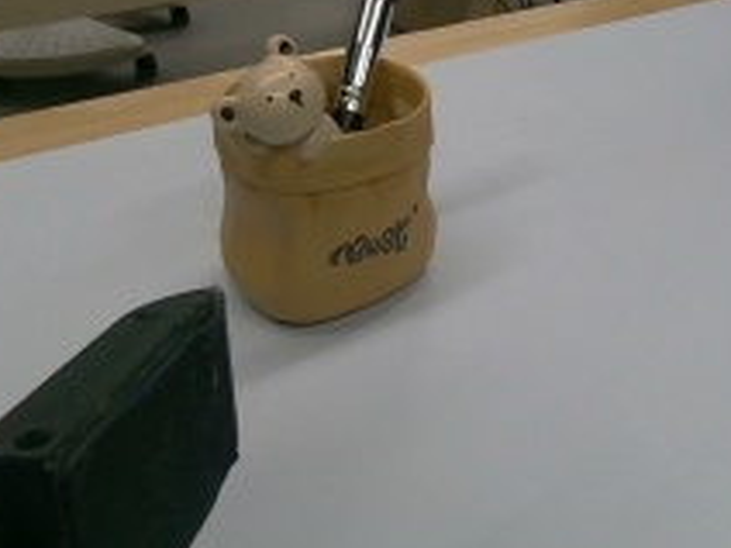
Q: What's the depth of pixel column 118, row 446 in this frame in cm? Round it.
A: approx. 7 centimeters
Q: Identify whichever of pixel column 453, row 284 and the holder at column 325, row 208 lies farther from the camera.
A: pixel column 453, row 284
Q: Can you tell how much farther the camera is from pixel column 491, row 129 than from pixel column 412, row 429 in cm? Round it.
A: approx. 16 centimeters
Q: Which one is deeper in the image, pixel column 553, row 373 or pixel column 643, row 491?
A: pixel column 553, row 373
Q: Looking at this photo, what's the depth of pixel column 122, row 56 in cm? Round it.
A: approx. 186 centimeters
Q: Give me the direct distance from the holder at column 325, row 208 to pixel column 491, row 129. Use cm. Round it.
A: approx. 18 centimeters
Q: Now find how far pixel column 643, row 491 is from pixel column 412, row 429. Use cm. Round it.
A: approx. 8 centimeters
